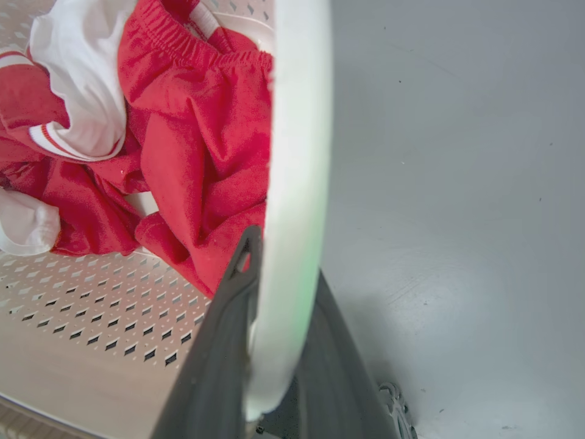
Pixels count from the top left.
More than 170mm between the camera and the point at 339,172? yes
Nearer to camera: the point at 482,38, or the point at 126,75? point at 126,75
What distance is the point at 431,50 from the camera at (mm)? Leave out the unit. 338
